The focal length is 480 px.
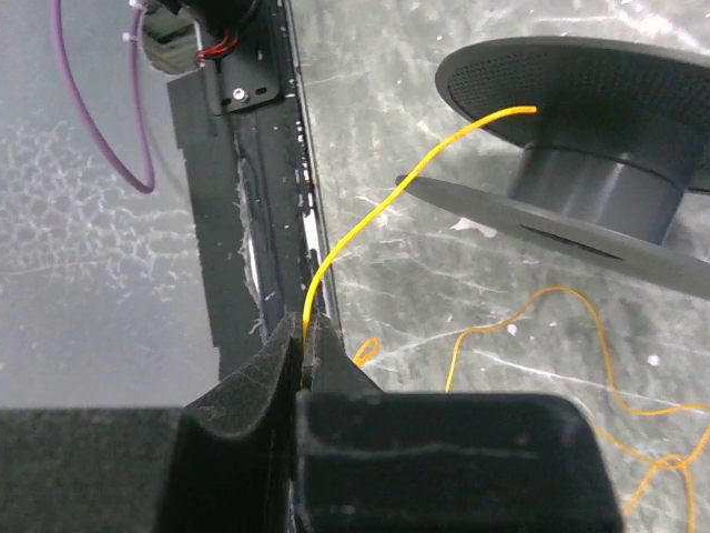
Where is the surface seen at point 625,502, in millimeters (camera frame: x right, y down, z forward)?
(192, 168, 352)

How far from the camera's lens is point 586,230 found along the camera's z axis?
0.18m

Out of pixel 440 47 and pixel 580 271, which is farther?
pixel 440 47

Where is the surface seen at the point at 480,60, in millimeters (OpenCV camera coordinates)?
(58, -95, 224)

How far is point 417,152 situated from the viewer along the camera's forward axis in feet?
1.27

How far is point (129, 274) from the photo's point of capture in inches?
18.12

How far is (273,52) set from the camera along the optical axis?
0.41 meters

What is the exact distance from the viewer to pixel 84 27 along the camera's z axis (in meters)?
0.47

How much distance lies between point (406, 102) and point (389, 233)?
0.11m

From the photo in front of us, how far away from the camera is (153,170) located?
0.45m

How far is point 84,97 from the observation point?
0.47 meters

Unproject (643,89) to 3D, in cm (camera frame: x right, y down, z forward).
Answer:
(11.5, -7.1, 19.7)

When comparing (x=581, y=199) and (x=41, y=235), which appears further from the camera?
(x=41, y=235)

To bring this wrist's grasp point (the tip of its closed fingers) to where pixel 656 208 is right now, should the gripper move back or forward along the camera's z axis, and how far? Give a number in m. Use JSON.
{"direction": "forward", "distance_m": 0.083}

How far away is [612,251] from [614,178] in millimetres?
51

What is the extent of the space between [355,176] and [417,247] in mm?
79

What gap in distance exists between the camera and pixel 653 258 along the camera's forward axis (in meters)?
0.18

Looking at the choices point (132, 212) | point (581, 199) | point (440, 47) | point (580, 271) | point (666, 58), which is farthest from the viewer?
point (132, 212)

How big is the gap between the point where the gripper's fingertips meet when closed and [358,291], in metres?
0.26

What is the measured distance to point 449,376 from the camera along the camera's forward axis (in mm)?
384

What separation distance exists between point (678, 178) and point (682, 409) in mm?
193

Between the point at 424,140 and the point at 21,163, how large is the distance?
0.43m

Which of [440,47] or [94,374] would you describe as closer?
[440,47]

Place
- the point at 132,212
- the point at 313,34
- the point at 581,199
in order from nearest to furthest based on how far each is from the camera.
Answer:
the point at 581,199 → the point at 313,34 → the point at 132,212

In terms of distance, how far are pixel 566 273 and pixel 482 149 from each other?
112 millimetres

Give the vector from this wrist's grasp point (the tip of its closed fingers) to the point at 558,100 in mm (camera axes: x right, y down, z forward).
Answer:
(112, -98, 87)

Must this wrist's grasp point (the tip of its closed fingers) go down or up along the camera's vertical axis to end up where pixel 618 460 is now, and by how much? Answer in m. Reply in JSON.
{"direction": "down", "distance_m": 0.121}
